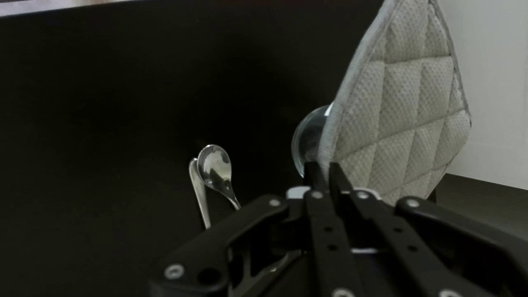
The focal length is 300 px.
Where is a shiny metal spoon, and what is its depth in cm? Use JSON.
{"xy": [215, 163], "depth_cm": 28.1}
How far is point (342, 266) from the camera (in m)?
0.08
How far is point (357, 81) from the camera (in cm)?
17.5
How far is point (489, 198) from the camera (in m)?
0.62
